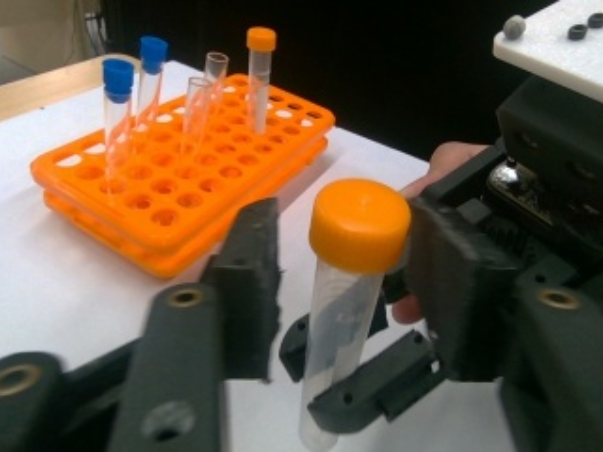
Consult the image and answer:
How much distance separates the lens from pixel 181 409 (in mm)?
50

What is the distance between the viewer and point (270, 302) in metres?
0.081

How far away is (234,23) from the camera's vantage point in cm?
118.0

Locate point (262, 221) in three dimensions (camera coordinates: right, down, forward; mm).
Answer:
(-9, -1, 97)

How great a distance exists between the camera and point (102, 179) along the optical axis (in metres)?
0.272

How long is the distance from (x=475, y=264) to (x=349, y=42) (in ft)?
3.484

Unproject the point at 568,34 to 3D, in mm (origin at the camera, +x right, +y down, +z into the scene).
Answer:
(72, -52, 109)

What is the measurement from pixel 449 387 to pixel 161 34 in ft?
4.562

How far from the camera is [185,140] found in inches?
11.04

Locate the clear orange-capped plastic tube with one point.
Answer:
(347, 290)

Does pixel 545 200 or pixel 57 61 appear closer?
pixel 545 200

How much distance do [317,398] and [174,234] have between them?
0.520 feet

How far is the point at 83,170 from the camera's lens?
278mm

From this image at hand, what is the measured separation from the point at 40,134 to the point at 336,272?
1.274ft

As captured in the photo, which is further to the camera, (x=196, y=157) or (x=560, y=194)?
(x=196, y=157)

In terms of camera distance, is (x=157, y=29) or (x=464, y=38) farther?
(x=157, y=29)

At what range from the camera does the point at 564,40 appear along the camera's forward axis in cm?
10.8

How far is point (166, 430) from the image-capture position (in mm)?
48
